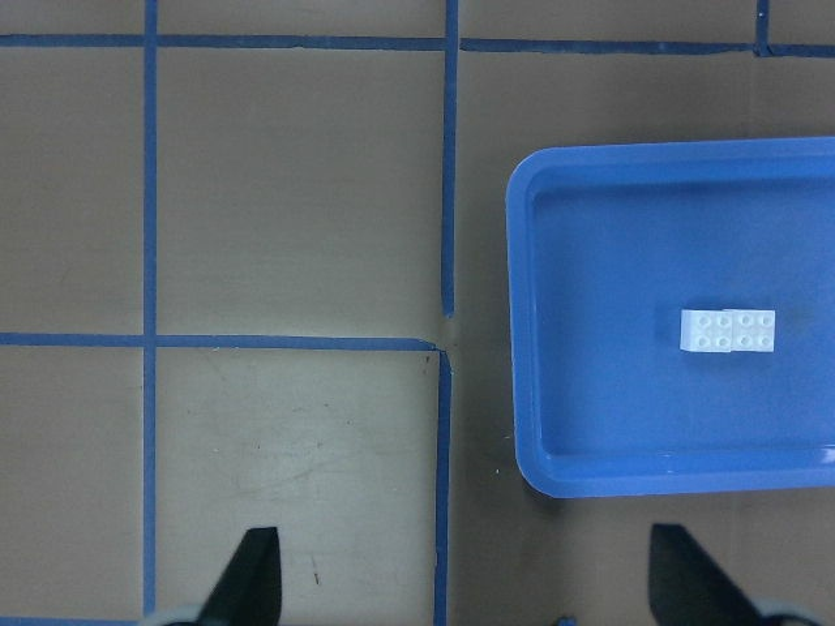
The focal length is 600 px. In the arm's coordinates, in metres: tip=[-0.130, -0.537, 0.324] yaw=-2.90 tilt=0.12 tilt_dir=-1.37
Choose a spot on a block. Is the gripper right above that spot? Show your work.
Block: at (706, 329)
Spot straight below the gripper: (438, 388)
Error right in the image ~ 0.207 m
Error up in the image ~ 0.046 m
Image right, in the arm's axes = (cos(yaw), sin(yaw)) = (cos(-2.90), sin(-2.90)) = (-0.971, -0.239)
Image up, in the arm's axes = (-sin(yaw), cos(yaw)) = (0.239, -0.971)
Move = error right * image right + error up * image up = 0.207 * (-0.971, -0.239) + 0.046 * (0.239, -0.971) = (-0.190, -0.094) m
Goal = tip + move = (-0.130, -0.537) + (-0.190, -0.094) = (-0.320, -0.631) m
Length of the move = sqrt((-0.190)**2 + (-0.094)**2) = 0.212 m
Lined up (within 0.02 m)? 0.212 >= 0.02, so no
